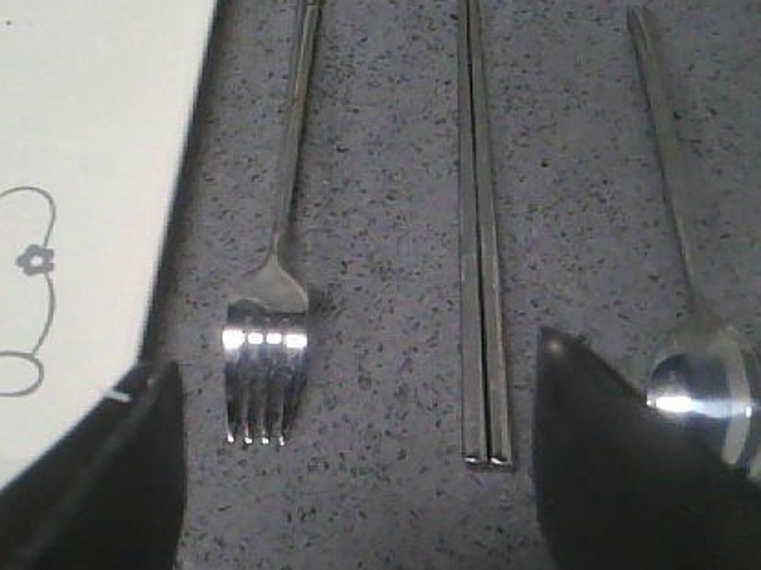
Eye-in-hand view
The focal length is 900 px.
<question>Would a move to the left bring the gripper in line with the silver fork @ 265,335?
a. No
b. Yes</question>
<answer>b</answer>
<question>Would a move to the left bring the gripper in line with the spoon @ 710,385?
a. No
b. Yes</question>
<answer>a</answer>
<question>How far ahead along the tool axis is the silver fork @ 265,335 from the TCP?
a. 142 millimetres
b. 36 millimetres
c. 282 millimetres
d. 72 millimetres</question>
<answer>a</answer>
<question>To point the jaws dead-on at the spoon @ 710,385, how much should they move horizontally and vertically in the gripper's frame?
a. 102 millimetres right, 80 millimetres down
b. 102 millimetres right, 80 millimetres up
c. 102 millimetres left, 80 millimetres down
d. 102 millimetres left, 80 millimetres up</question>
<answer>a</answer>
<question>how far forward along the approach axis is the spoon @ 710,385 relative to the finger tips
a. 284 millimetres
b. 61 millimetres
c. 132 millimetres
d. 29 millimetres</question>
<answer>c</answer>
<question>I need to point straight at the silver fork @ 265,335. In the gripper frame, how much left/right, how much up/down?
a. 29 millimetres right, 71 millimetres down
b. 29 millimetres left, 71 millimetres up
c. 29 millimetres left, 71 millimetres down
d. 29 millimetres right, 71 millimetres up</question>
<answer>c</answer>
